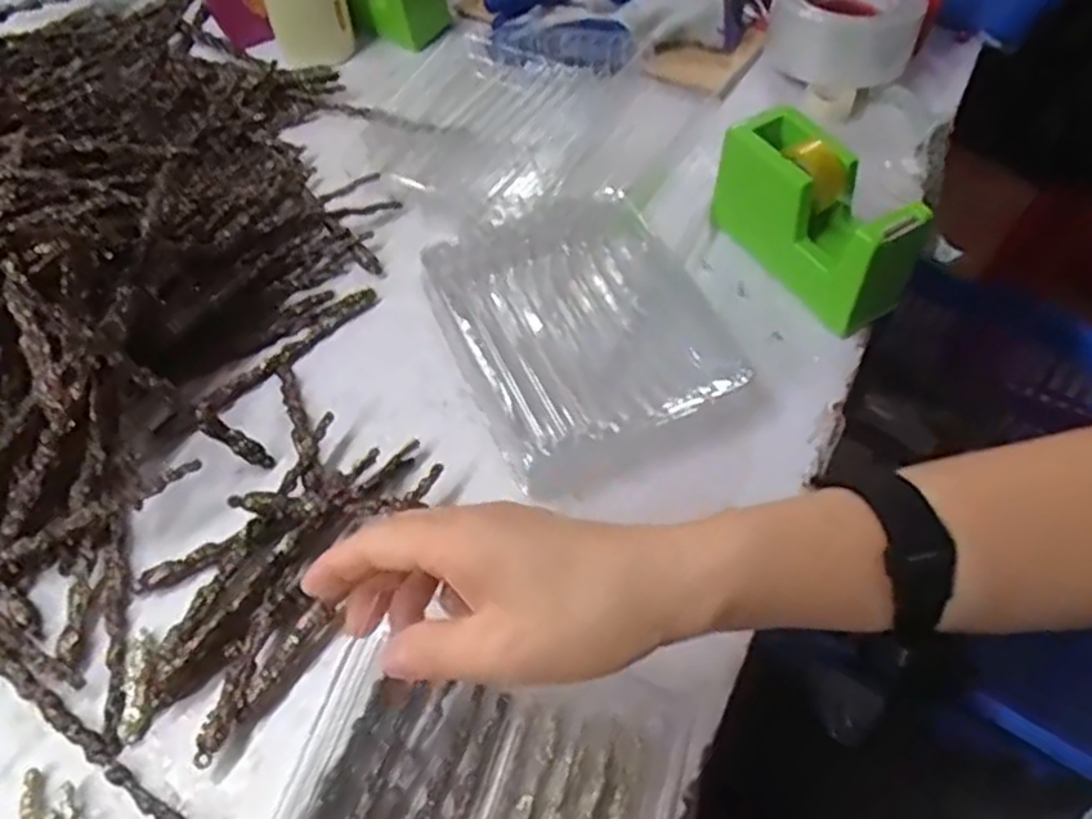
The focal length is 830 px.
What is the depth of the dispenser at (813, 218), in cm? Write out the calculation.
Endpoints: (721, 147), (907, 283)
Actual size: about 14.1 cm
Size in the image = sqrt((907 - 721)^2 + (283 - 147)^2) = 230 px
Depth = focal length * actual size / size in the image = 830 * 14.1 / 230 = 50.9 cm
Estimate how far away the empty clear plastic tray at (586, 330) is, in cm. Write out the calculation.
Endpoints: (488, 225), (620, 465)
Actual size: about 16.5 cm
Size in the image = sqrt((620 - 488)^2 + (465 - 225)^2) = 274 px
Depth = focal length * actual size / size in the image = 830 * 16.5 / 274 = 50.0 cm
